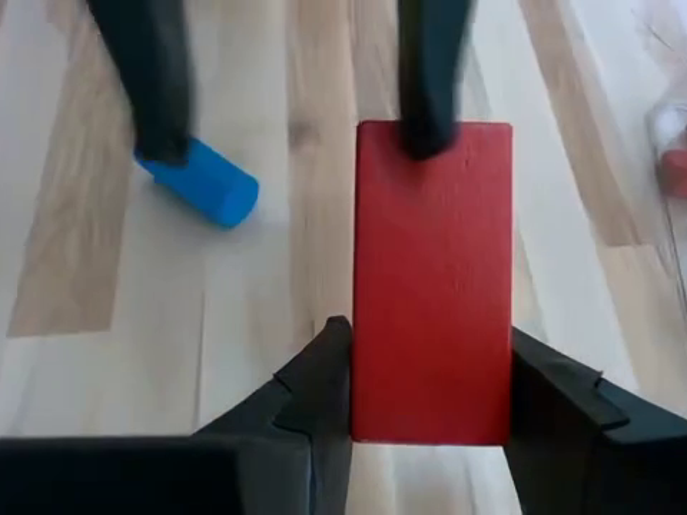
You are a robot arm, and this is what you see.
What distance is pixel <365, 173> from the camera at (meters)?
roughly 0.088 m
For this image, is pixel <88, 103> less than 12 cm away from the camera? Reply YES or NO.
NO
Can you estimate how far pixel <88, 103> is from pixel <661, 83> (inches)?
roughly 15.2 in
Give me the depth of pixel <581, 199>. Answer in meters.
roughly 0.276 m
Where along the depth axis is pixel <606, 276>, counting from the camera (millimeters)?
roughly 255 mm
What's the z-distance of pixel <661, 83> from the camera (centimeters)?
roughly 31.9 cm
